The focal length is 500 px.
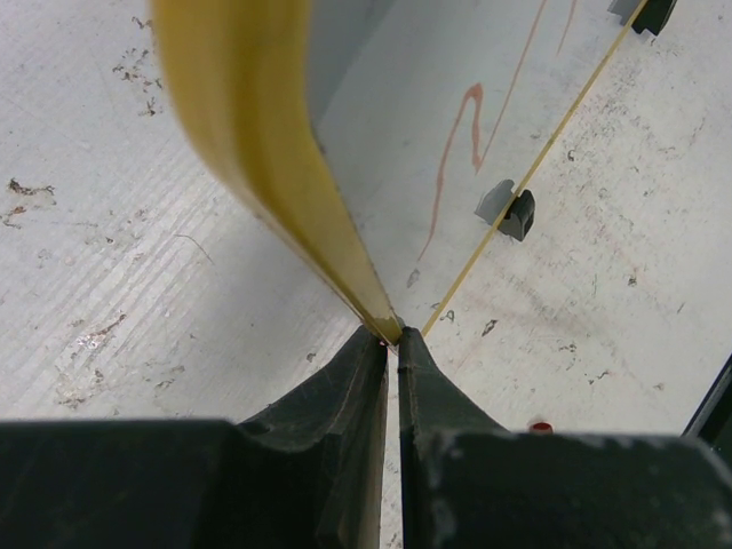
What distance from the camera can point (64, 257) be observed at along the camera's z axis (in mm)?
203

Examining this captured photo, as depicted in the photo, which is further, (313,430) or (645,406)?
(645,406)

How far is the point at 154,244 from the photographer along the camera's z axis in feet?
0.69

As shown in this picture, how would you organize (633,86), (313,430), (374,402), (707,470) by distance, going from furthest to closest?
(633,86)
(374,402)
(313,430)
(707,470)

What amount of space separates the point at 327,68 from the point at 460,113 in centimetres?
6.8

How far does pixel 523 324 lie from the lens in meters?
0.26

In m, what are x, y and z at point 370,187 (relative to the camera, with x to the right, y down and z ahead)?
(0.002, -0.041, 0.231)

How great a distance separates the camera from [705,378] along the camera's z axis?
0.29 meters

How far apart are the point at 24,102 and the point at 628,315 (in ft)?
1.00

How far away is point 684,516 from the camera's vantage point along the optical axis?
0.093 feet

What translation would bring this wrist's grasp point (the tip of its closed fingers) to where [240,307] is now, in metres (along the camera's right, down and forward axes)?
(-0.062, -0.005, 0.072)

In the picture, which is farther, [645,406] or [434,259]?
[645,406]

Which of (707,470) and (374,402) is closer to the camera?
(707,470)

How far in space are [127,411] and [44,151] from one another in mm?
107

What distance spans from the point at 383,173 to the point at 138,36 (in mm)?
113

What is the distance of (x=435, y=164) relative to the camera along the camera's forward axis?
0.785 feet

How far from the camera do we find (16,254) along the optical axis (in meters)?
0.20

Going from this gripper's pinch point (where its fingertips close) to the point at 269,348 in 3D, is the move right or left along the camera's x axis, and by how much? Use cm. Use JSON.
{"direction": "left", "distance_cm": 5.0}

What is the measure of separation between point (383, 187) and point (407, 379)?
0.15m

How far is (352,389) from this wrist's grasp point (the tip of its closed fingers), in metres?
0.06

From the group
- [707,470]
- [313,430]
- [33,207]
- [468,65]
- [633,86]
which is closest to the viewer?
[707,470]

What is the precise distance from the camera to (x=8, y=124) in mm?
196

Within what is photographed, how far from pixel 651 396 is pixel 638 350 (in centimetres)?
3.1

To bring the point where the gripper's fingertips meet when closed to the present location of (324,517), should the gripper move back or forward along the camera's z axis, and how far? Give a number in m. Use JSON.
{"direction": "back", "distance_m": 0.089}

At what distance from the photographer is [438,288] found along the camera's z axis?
0.800ft

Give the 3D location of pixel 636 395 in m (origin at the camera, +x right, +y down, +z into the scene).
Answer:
(0.162, 0.072, 0.280)

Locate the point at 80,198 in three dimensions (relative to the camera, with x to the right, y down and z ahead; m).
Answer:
(-0.111, -0.030, 0.204)
